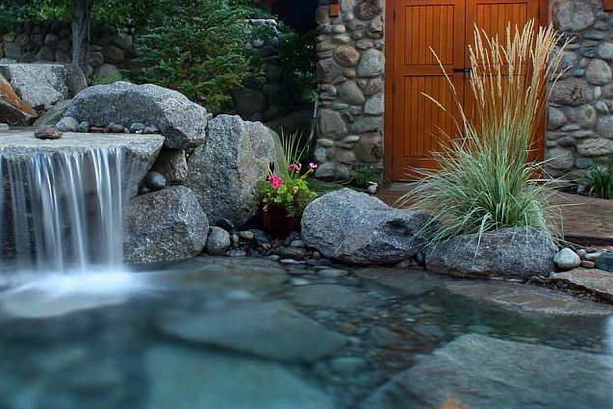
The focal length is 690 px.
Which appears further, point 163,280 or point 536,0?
point 536,0

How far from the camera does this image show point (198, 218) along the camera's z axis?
553cm

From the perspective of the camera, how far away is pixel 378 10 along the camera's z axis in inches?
302

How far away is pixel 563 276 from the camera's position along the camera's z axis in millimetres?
4821

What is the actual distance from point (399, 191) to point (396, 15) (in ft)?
6.56

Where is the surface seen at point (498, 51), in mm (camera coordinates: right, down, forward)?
(1362, -1104, 5106)

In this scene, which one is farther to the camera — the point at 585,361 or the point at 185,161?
the point at 185,161

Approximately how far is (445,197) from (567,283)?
40.4 inches

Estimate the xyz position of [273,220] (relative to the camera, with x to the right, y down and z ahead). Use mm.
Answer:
(-288, 136, 5874)

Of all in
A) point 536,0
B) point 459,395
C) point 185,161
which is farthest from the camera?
point 536,0

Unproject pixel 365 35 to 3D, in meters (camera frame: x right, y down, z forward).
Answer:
(0.64, -1.89, 7.73)

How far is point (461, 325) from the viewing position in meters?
4.09

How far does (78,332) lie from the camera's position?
3.76 m

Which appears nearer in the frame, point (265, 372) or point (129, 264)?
point (265, 372)

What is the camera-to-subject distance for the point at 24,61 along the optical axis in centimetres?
1024

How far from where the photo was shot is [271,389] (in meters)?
3.24

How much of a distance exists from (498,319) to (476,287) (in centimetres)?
60

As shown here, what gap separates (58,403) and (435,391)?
5.53 feet

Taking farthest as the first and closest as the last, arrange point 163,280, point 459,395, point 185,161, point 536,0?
point 536,0, point 185,161, point 163,280, point 459,395

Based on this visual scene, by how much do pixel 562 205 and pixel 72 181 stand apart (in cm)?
438

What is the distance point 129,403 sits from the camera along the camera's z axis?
3.02 metres

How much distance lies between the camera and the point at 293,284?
16.0 feet

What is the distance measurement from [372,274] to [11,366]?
8.81ft
